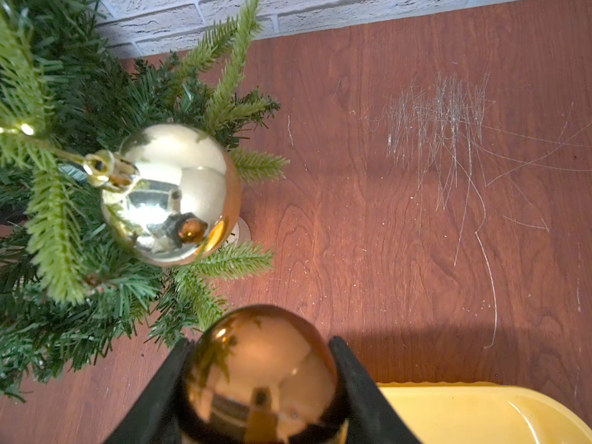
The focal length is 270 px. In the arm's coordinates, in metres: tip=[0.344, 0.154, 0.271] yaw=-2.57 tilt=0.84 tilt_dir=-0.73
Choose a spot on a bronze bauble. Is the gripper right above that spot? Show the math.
Bronze bauble: at (259, 380)
Spot straight below the gripper: (264, 354)
Gap right in the image ≈ 0.009 m
Gap up in the image ≈ 0.000 m
Image right, in the arm's axes = (cos(yaw), sin(yaw)) = (cos(-2.57), sin(-2.57)) = (-0.841, -0.541)
Image up, in the arm's axes = (-sin(yaw), cos(yaw)) = (0.541, -0.841)
Move = gap right · image right + gap up · image up = 0.009 · (-0.841, -0.541) + 0.000 · (0.541, -0.841) = (-0.008, -0.005) m
Target = tip + move = (0.344, 0.154) + (-0.008, -0.005) = (0.336, 0.149) m
Distance to move = √((-0.008)² + (-0.005)²) = 0.009 m
Lined up (within 0.02 m)? 0.009 < 0.02, so yes
